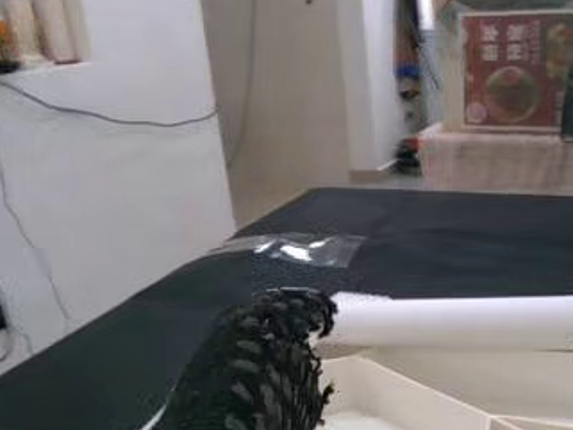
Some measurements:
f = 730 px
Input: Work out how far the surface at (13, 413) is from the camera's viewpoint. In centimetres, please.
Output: I'd say 46.0 centimetres.
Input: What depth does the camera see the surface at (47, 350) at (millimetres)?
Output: That's 541 millimetres.
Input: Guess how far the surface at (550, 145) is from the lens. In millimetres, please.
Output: I'd say 1053 millimetres.
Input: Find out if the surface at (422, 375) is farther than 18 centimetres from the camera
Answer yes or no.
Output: Yes
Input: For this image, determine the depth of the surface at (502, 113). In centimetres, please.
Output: I'd say 111.2 centimetres.
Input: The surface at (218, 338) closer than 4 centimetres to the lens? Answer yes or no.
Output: No
